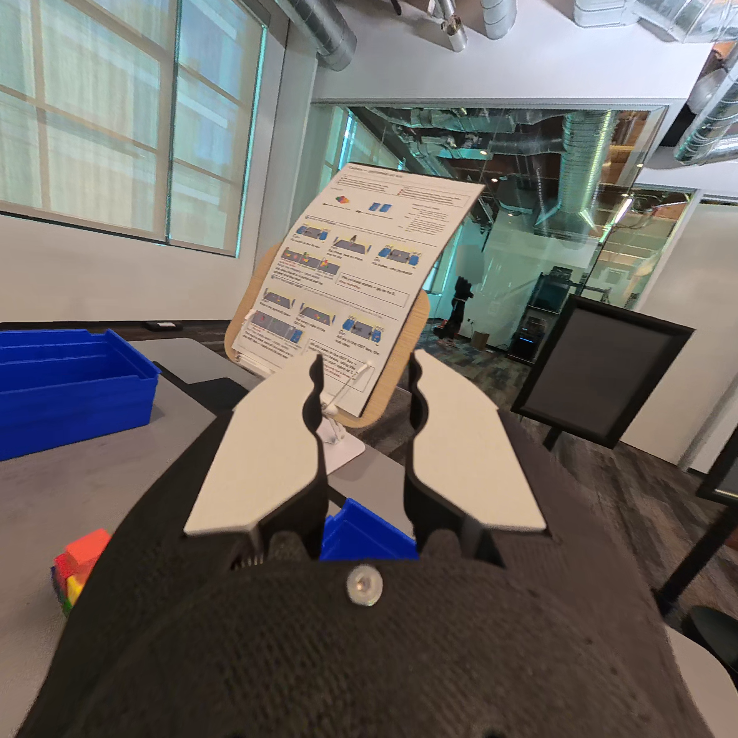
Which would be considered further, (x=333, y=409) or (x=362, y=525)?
(x=333, y=409)

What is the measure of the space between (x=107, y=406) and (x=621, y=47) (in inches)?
124.77

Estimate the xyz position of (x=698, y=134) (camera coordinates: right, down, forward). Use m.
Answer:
(2.275, -1.617, 2.137)

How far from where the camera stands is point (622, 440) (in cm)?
338.1

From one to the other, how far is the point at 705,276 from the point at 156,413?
426.6 centimetres

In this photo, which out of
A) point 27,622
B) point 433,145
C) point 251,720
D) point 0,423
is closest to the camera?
point 251,720

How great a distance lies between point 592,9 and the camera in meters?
1.857

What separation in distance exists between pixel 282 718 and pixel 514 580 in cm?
3.8

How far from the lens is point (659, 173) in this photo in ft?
9.160

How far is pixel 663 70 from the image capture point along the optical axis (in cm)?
183.5

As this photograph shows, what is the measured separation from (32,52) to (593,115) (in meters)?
4.192

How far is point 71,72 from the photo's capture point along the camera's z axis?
6.614 ft

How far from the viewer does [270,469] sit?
0.075m

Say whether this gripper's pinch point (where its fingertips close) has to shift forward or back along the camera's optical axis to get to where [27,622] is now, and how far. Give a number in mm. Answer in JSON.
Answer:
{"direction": "forward", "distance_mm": 112}

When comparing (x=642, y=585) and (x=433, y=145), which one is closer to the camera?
(x=642, y=585)

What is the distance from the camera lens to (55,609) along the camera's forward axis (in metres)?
0.270

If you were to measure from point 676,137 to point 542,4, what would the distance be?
1552mm

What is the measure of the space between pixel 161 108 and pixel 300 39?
1482mm

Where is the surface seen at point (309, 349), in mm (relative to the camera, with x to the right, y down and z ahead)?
(-95, -31, 496)

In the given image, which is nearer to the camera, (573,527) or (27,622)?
(573,527)

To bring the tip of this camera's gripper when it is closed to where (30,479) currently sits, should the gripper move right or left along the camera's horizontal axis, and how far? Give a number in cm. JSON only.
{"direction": "left", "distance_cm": 41.0}

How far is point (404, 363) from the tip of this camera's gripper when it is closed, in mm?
300

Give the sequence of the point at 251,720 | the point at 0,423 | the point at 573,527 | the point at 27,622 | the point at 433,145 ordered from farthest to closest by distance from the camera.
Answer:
the point at 433,145, the point at 0,423, the point at 27,622, the point at 573,527, the point at 251,720

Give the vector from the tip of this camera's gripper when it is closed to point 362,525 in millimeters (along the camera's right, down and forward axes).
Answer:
(-6, 176, 189)

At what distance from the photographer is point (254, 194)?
328.8 cm

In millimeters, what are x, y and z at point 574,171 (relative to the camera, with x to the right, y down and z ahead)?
(2634, -2531, 3970)

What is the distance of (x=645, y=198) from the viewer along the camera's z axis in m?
3.224
